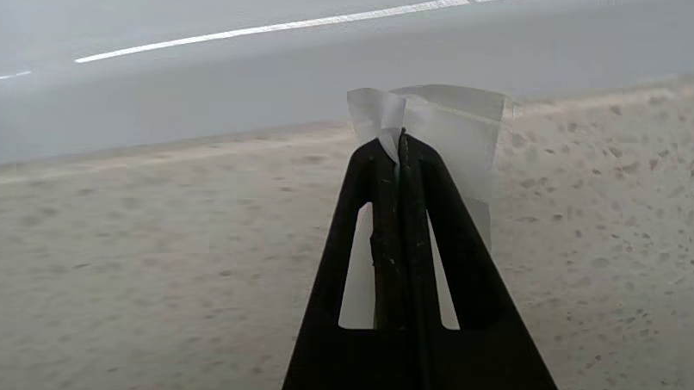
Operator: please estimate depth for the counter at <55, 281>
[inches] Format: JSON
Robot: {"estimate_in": 7.9}
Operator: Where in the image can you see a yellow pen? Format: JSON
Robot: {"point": null}
